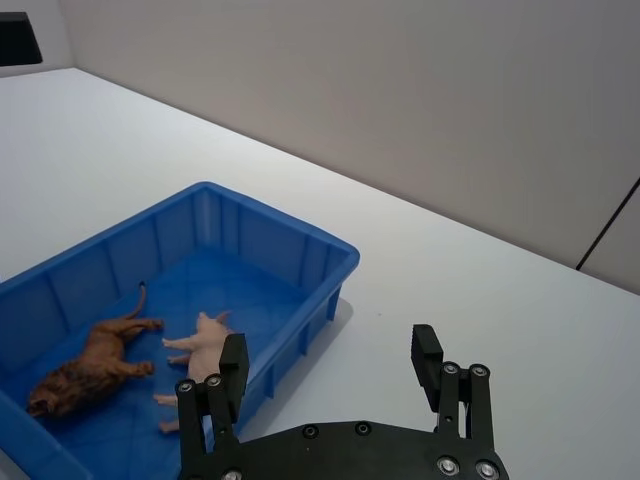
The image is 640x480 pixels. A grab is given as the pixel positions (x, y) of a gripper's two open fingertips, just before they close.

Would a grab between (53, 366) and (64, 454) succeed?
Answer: Yes

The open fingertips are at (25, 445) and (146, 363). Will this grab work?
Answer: Yes

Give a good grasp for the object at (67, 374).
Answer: [[25, 394], [141, 359]]

